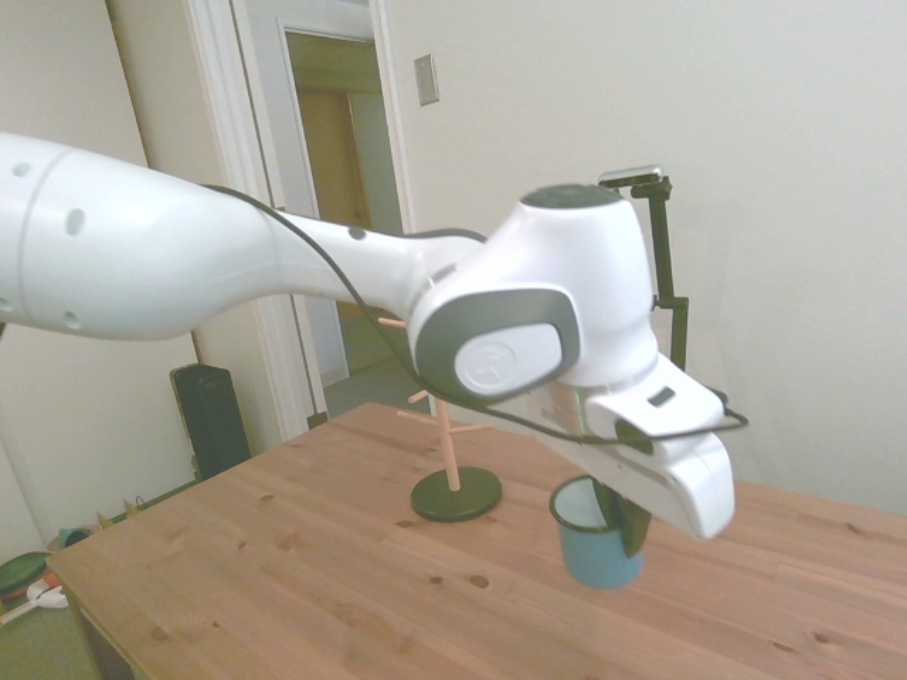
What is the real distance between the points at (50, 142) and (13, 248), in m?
0.072
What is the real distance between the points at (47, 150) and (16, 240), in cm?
5.6
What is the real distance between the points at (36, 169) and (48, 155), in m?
0.014
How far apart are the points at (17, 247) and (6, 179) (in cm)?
3.6
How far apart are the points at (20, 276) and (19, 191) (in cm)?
4.4
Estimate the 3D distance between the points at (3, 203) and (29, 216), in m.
0.012
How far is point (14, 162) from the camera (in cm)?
29.6
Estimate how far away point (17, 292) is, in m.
0.301
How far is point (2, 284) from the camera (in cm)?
29.7
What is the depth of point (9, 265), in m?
0.292
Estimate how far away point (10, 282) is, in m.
0.297
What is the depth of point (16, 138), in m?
0.311
